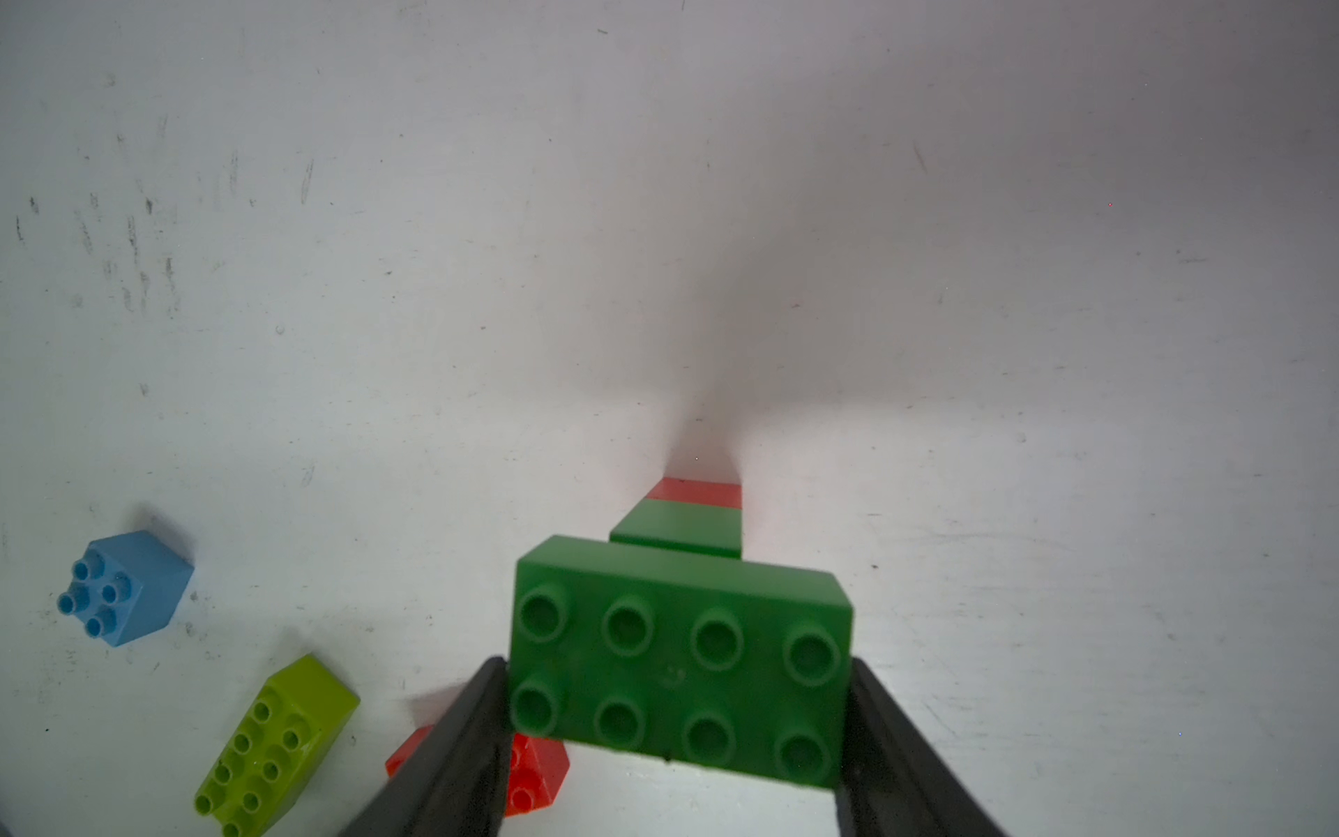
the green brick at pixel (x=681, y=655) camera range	8 cm
